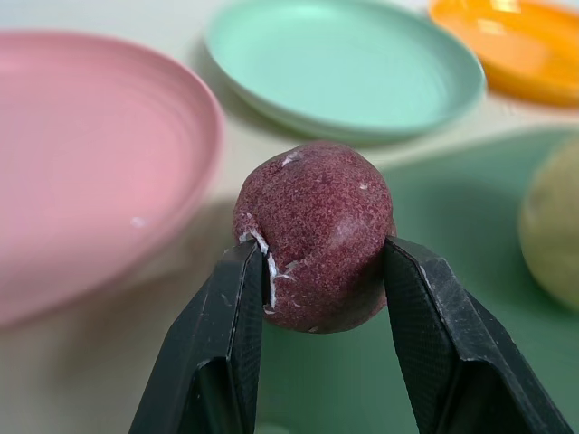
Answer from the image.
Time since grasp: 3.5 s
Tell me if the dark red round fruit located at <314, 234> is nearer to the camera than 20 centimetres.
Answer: yep
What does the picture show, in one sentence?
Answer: A black two-fingered gripper holds a dark red ball-like object above a pale surface with several colorful dishes.
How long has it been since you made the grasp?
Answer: It has been 3.5 seconds since the grasp.
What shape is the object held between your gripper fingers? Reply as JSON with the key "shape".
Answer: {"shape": "round"}
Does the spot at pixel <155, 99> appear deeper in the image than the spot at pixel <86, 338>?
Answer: yep
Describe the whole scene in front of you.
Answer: My two black gripper fingers are holding a round, dark red object with some worn white patches. Around it are blurry pink, mint green and orange dishes on a pale surface. A darker green surface lies below, with a pale round object at the right edge.
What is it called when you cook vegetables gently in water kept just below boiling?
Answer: Simmering
